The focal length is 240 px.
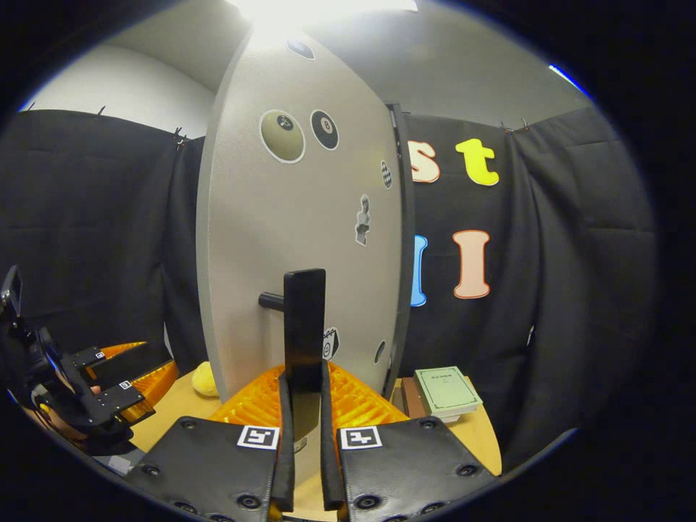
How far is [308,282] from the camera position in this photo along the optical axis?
0.123 meters

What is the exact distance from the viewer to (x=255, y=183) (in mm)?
127

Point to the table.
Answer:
(481, 442)

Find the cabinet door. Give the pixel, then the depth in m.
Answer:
(293, 238), 0.156 m

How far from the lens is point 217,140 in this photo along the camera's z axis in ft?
0.338

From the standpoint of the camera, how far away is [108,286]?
15.94 inches

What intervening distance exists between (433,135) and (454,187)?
21.4cm

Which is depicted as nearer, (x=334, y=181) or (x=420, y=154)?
(x=334, y=181)

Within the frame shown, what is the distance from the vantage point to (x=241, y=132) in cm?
11.5

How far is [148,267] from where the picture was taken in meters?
0.517

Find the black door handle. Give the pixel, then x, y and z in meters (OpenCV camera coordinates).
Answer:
[304, 326], at (-0.023, 0.041, 0.122)

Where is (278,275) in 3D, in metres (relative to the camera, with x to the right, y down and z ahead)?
(-0.045, 0.010, 0.146)

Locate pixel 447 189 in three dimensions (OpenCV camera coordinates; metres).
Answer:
(0.338, -0.264, 0.692)

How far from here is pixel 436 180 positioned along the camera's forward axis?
68.4 centimetres

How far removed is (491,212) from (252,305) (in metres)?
0.841

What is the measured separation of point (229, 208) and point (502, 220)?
86.7 centimetres

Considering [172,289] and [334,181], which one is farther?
[172,289]

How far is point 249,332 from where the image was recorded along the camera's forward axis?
129 mm

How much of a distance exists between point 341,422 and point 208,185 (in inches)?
5.92

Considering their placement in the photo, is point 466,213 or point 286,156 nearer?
point 286,156
